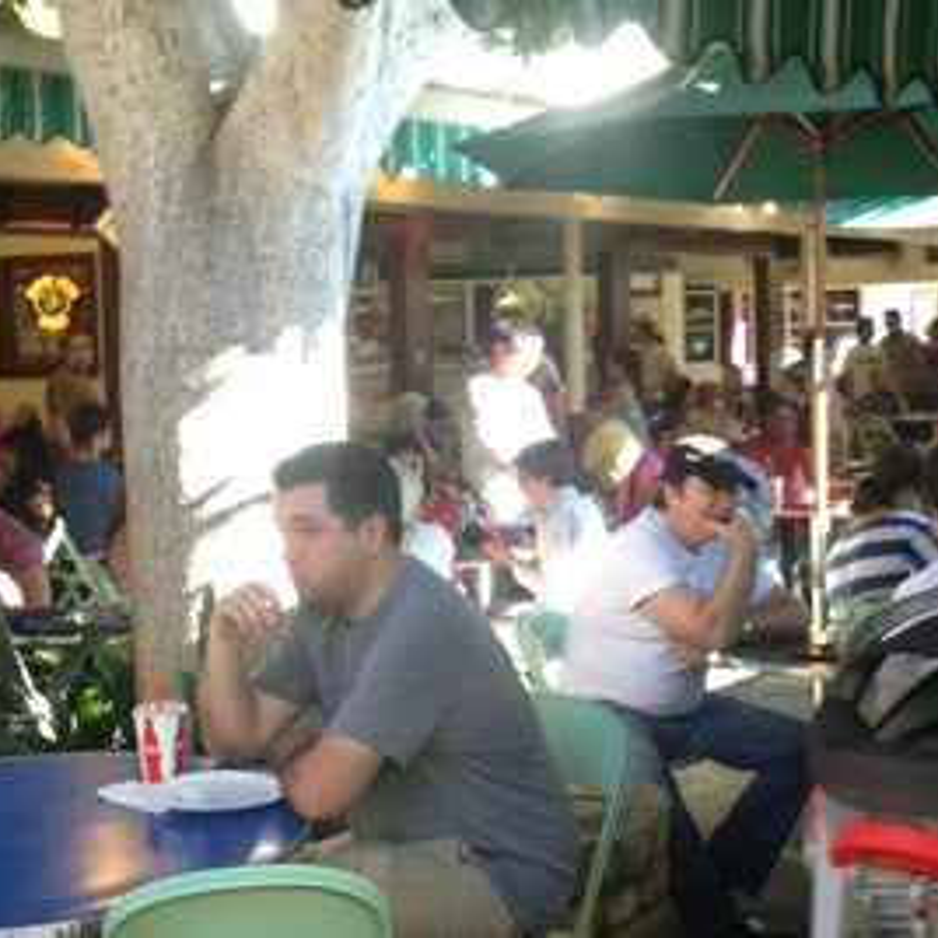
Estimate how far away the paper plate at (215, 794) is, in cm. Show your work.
Endpoints: (162, 789), (282, 789)
Physical span ≈ 20.5 cm
Span in the image = 282 - 162 = 120 px
Focal length ≈ 2210 px
Distance = focal length × physical span / span in the image = 2210 × 20.5 / 120 = 377.5 cm
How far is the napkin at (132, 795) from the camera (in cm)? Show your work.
Endpoints: (94, 791), (169, 802)
Physical span ≈ 12.8 cm
Span in the image = √((169 - 94)² + (802 - 791)²) = 76 px
Distance = focal length × physical span / span in the image = 2210 × 12.8 / 76 = 372.2 cm
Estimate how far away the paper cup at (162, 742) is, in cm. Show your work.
Endpoints: (159, 700), (159, 784)
Physical span ≈ 14.8 cm
Span in the image = 784 - 700 = 84 px
Distance = focal length × physical span / span in the image = 2210 × 14.8 / 84 = 389.4 cm
